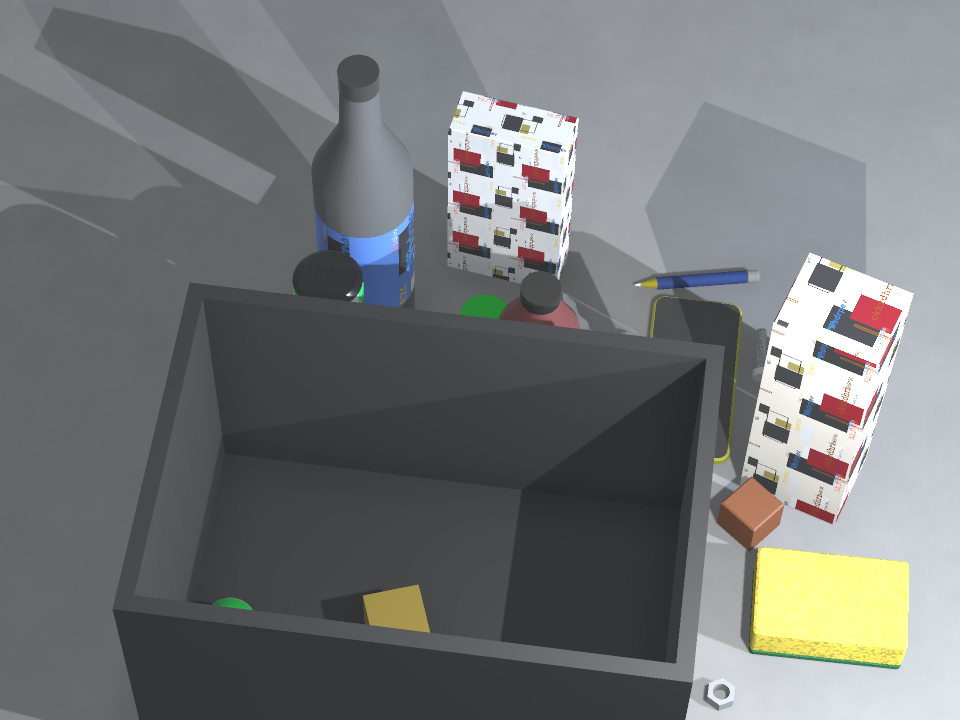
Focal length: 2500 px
From where the picture was taken, the sponge located at column 829, row 608 is about 6.1 ft away.
From where the picture was taken, the nut located at column 724, row 687 is about 6.0 ft away.
From where the picture was taken, the box located at column 824, row 385 is about 5.8 ft away.
From where the picture was taken, the block located at column 750, row 513 is about 6.2 ft away.
From where the picture was taken, point column 949, row 333 is about 6.6 ft away.
From where the picture was taken, point column 595, row 13 is about 7.2 ft away.
Between point column 705, row 162 and point column 629, row 696, the greater distance from the camera belongs to point column 705, row 162.
Seen from the camera, point column 27, row 134 lies at a depth of 6.9 ft.
